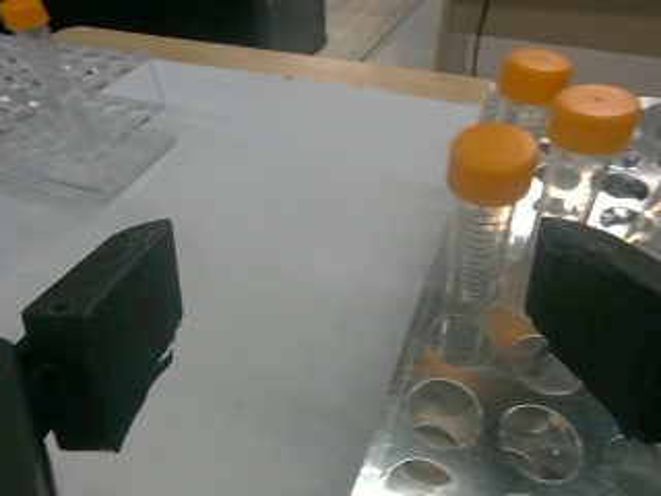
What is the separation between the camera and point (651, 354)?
6.9 cm

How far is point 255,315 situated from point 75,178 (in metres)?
0.17

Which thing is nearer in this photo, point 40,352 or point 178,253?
point 40,352

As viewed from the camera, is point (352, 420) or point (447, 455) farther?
point (352, 420)

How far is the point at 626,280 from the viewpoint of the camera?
7.3 centimetres

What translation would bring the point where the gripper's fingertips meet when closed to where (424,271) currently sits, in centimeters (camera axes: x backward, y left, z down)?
(-14.0, -4.6, 0.7)

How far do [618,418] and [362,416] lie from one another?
0.13 metres

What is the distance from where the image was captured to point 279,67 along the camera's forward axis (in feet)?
1.64

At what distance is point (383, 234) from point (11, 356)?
0.23 m

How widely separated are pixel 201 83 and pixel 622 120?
395 millimetres

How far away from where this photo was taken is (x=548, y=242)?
9.0 centimetres

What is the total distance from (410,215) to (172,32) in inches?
55.08

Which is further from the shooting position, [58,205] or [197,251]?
[58,205]

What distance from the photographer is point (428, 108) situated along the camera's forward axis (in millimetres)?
382

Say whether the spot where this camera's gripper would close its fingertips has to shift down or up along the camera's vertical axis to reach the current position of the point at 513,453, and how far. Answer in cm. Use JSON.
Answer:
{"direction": "down", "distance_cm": 4.4}

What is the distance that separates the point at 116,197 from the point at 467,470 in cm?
28.5

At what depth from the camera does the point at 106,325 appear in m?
0.07

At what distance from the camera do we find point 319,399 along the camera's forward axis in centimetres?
20.1

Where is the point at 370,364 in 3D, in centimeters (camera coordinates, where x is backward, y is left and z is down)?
(-21.2, -1.9, 5.5)

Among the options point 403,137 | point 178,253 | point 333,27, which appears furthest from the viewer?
point 333,27

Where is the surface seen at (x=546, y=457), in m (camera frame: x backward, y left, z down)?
(-0.110, -0.053, 0.051)

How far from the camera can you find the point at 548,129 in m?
0.13

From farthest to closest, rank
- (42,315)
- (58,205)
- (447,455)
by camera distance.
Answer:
(58,205), (447,455), (42,315)

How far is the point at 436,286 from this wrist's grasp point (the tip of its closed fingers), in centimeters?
4.7

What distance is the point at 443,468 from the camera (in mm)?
110

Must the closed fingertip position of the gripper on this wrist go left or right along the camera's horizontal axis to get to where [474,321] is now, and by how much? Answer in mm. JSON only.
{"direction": "right", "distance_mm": 38}

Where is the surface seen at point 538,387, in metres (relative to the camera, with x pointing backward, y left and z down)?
(-0.123, -0.056, 0.038)
